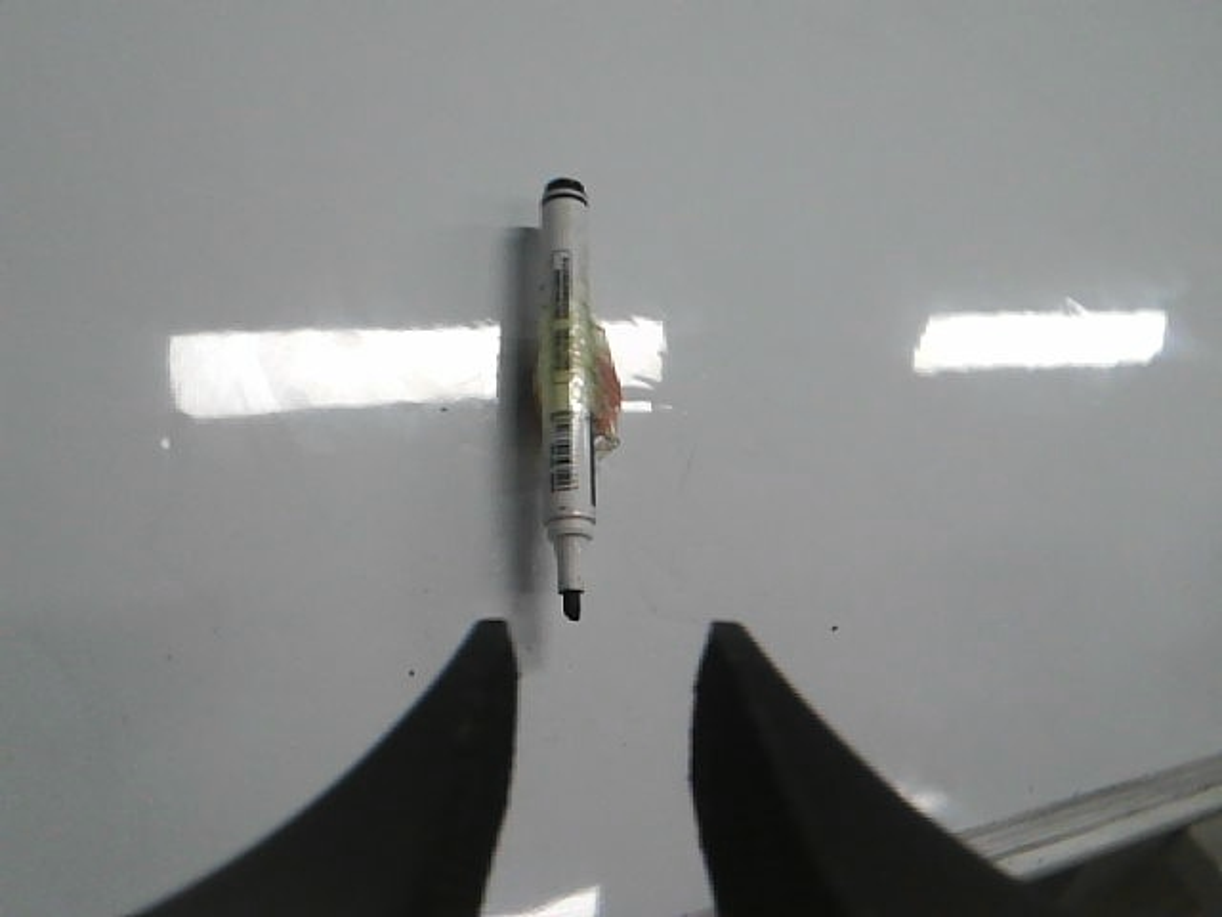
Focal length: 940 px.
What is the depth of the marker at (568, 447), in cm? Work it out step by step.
Physical size ≈ 12.9 cm
Edges: (565, 615), (574, 180)
Size in the image = √((574 − 565)² + (615 − 180)²) = 435 px
Depth = focal length × physical size ÷ size in the image = 940 × 12.9 ÷ 435 = 27.9 cm
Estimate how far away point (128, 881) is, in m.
0.200
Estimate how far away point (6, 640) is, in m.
0.204
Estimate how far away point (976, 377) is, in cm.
37.0
